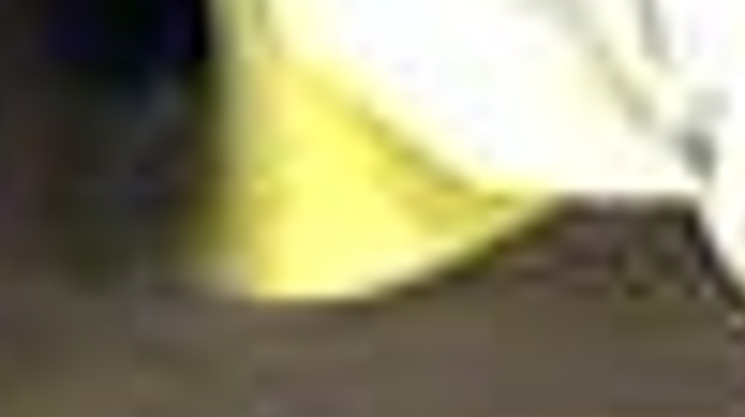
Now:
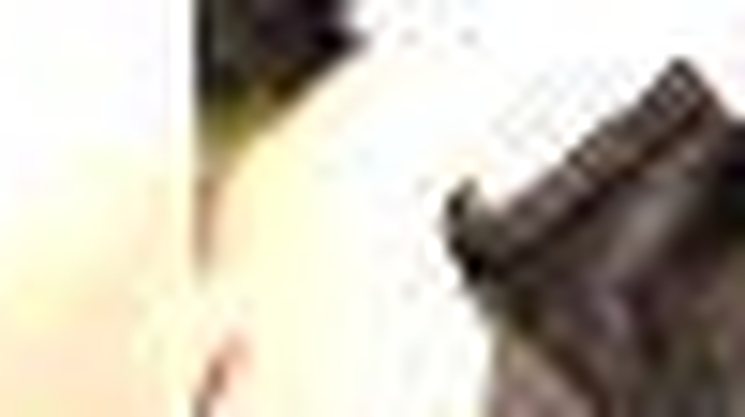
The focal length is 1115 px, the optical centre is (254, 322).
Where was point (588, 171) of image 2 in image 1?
out of view
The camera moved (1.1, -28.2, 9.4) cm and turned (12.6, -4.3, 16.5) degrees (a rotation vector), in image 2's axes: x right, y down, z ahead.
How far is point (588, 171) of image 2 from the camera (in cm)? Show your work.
Same point in image 1: out of view, so can't triangulate
Estimated depth ≈ 44.2 cm
